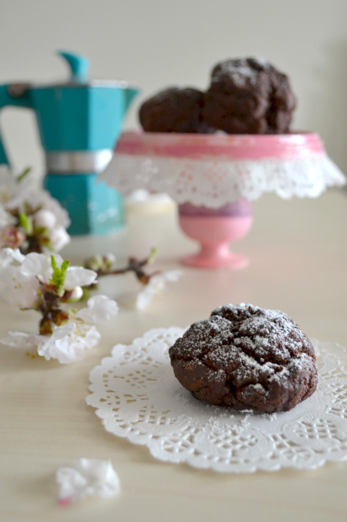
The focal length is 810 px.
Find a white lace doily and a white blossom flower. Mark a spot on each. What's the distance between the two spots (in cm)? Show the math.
White lace doily: pixel (221, 177), depth: about 57.5 cm
White blossom flower: pixel (87, 480), depth: about 37.4 cm
Offset across the image: about 17.6 cm
Depth offset = 57.5 - 37.4 = 20.1 cm
Distance = sqrt(offset across the image^2 + depth offset^2) = sqrt(17.6^2 + 20.1^2) = 26.7 cm
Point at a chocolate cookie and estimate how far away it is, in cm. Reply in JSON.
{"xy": [247, 359], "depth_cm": 41.4}
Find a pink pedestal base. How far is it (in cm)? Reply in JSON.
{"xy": [215, 239], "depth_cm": 63.6}
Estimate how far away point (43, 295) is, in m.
0.479
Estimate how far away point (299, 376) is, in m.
0.411
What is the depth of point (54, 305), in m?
0.481
